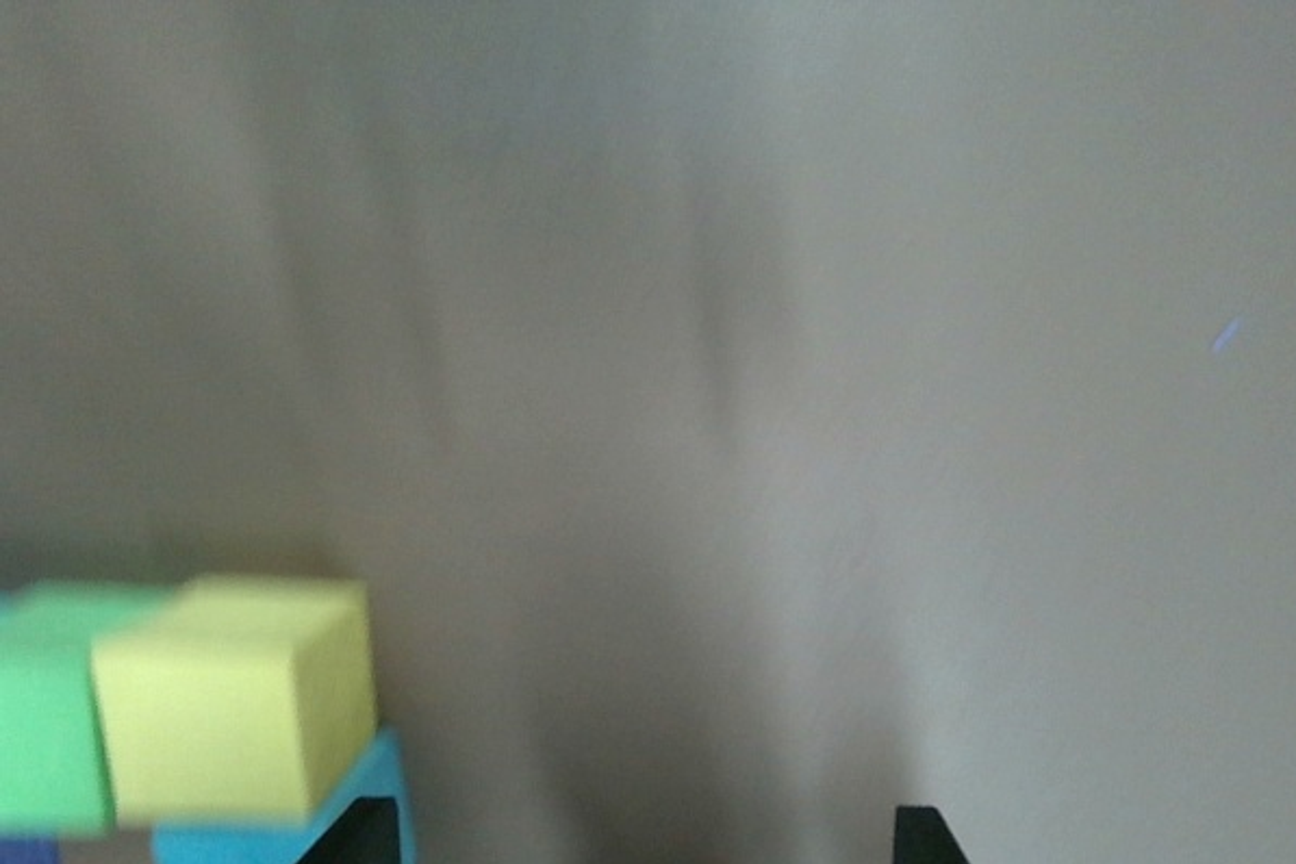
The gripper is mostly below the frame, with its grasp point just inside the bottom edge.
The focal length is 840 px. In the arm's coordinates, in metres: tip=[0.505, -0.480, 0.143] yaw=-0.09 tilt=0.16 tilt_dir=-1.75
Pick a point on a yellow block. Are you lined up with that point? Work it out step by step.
Yellow block: at (233, 695)
Going straight down, the gripper lands at: (679, 601)
Gap right in the image: about -0.139 m
Gap up in the image: about -0.011 m
Image right, in the arm's axes = (cos(yaw), sin(yaw)) = (cos(-0.09), sin(-0.09)) = (0.996, -0.090)
Image up, in the arm's axes = (-sin(yaw), cos(yaw)) = (0.090, 0.996)
Move = gap right * image right + gap up * image up = -0.139 * (0.996, -0.090) + (-0.011) * (0.090, 0.996) = (-0.139, 0.002) m
Target = tip + move = (0.505, -0.480) + (-0.139, 0.002) = (0.366, -0.478) m
Distance to move = sqrt((-0.139)^2 + 0.002^2) = 0.139 m
Lined up (within 0.02 m)? 0.139 >= 0.02, so no
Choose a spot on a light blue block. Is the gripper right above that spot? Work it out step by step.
Light blue block: at (239, 858)
Going straight down, the gripper lands at: (679, 601)
Gap right in the image: about -0.146 m
Gap up in the image: about -0.069 m
Image right, in the arm's axes = (cos(yaw), sin(yaw)) = (cos(-0.09), sin(-0.09)) = (0.996, -0.090)
Image up, in the arm's axes = (-sin(yaw), cos(yaw)) = (0.090, 0.996)
Move = gap right * image right + gap up * image up = -0.146 * (0.996, -0.090) + (-0.069) * (0.090, 0.996) = (-0.152, -0.056) m
Target = tip + move = (0.505, -0.480) + (-0.152, -0.056) = (0.353, -0.536) m
Distance to move = sqrt((-0.152)^2 + (-0.056)^2) = 0.162 m
Lined up (within 0.02 m)? 0.162 >= 0.02, so no
